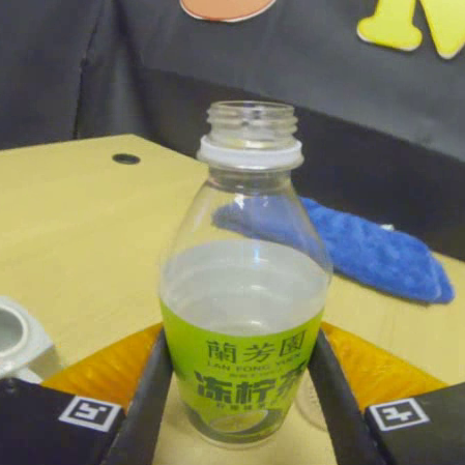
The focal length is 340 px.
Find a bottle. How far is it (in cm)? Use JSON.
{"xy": [245, 268], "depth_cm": 9.5}
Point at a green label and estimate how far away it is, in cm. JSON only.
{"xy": [240, 372], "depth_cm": 10.1}
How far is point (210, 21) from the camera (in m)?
0.605
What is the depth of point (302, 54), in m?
0.553
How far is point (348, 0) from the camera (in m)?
0.479
